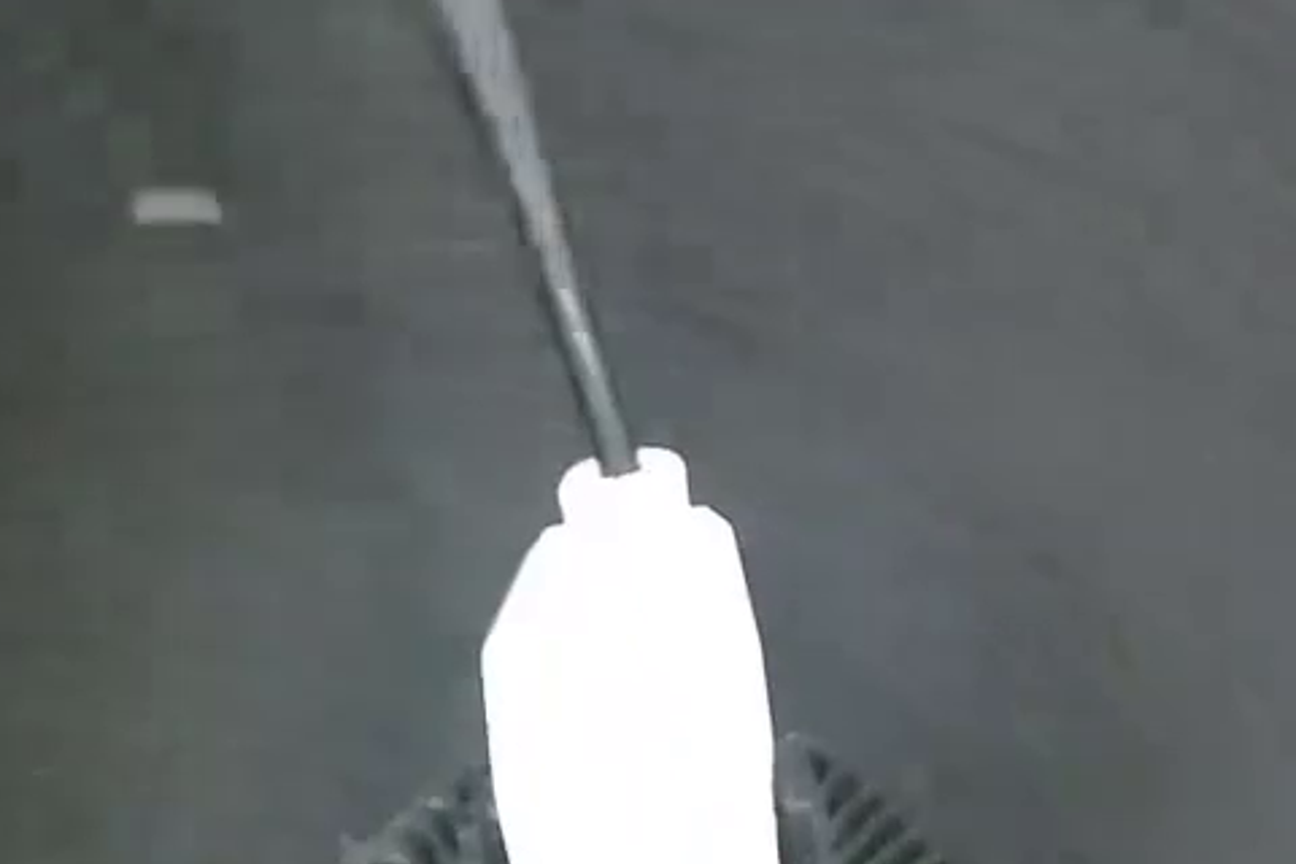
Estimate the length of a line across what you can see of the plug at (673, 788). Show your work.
Real span ≈ 2.5 cm
Endpoints: (496, 798), (771, 784)
Span in pixels = sqrt((771 - 496)^2 + (798 - 784)^2) = 275 px
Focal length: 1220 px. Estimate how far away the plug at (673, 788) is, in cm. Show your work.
Distance = focal length * real span / span in pixels = 1220 * 2.5 / 275 = 11.1 cm
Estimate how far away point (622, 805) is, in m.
0.11
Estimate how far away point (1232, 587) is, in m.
0.17
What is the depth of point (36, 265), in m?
0.13
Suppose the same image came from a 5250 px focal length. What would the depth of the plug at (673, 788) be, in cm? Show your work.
Distance = focal length * real span / span in pixels = 5250 * 2.5 / 275 = 47.7 cm
